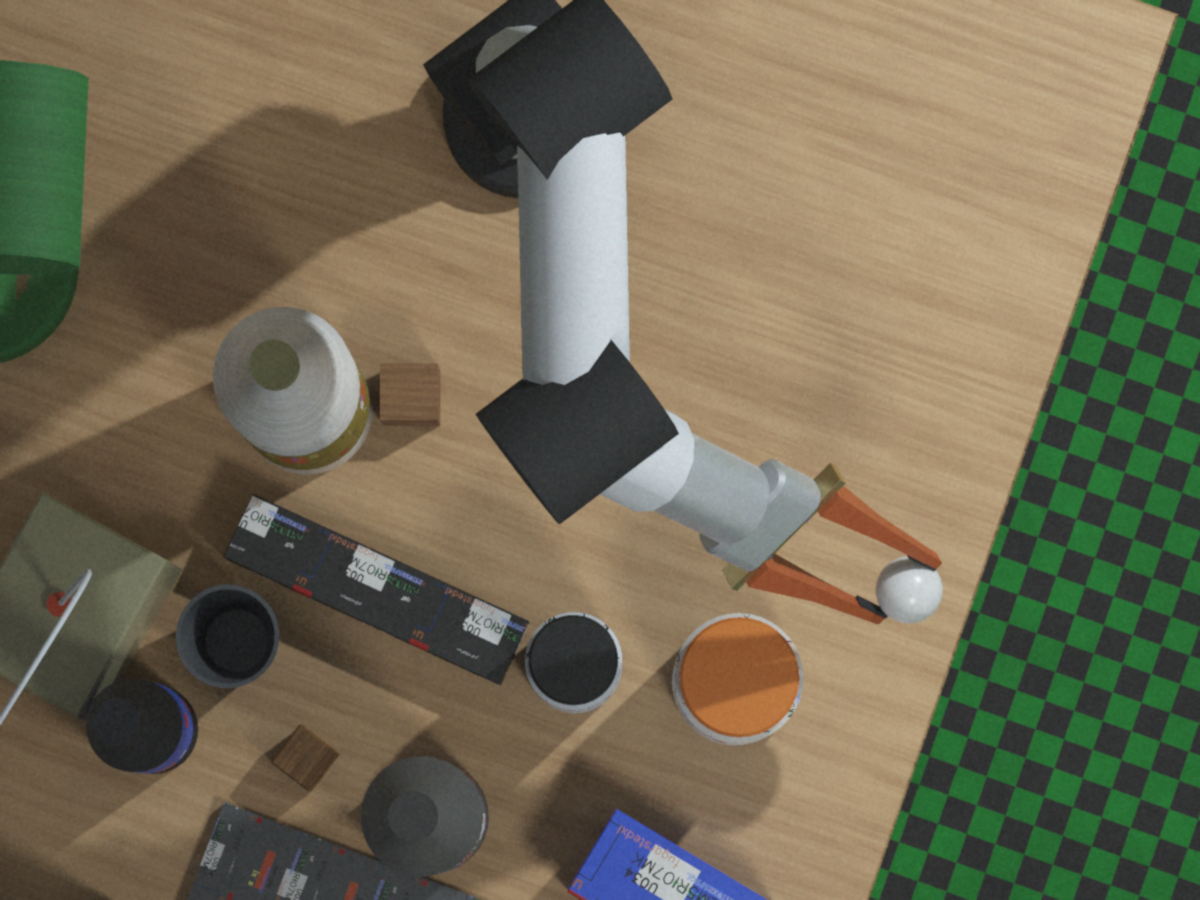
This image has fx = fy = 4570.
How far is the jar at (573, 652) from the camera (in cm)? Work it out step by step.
Actual span ~ 6.7 cm
Edges: (573, 612), (573, 712)
Span in the image = 712 - 612 = 100 px
Depth = focal length * actual span / span in the image = 4570 * 6.7 / 100 = 306.2 cm
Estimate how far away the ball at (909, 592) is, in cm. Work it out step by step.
Actual span ~ 4.2 cm
Edges: (878, 577), (937, 606)
Span in the image = sqrt((937 - 878)**2 + (606 - 577)**2) = 66 px
Depth = focal length * actual span / span in the image = 4570 * 4.2 / 66 = 290.8 cm
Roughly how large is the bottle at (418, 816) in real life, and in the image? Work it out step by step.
Actual span ~ 8.5 cm
Edges: (361, 816), (488, 816)
Span in the image = 488 - 361 = 127 px
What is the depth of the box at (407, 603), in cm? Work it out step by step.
Actual span ~ 20.4 cm
Edges: (238, 526), (515, 653)
Span in the image = sqrt((515 - 238)**2 + (653 - 526)**2) = 305 px
Depth = focal length * actual span / span in the image = 4570 * 20.4 / 305 = 305.7 cm
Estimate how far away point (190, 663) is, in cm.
301.1
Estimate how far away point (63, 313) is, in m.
3.087
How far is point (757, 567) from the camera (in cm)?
283.6
